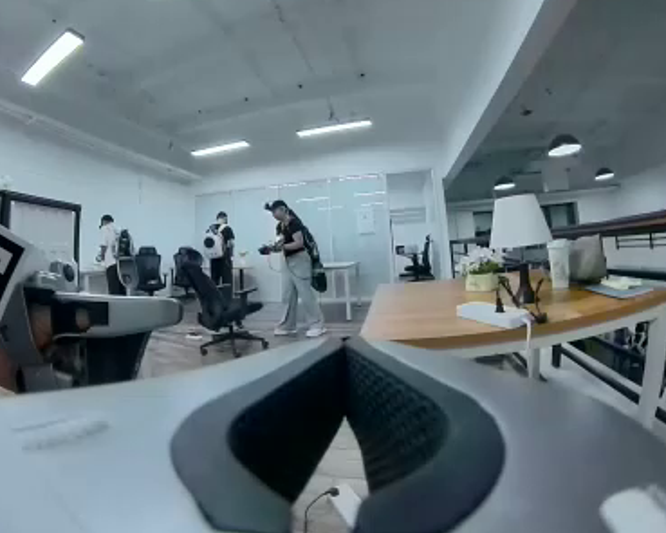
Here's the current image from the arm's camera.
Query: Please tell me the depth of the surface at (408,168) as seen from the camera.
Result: approx. 4.7 metres
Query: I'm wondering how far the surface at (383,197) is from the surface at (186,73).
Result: approx. 3.9 metres
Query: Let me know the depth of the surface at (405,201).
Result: approx. 5.0 metres
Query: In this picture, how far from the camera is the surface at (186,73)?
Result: approx. 3.2 metres
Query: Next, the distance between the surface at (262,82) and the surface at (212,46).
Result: approx. 1.0 metres
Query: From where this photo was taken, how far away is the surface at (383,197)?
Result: approx. 4.7 metres
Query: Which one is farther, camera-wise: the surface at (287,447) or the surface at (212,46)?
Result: the surface at (212,46)
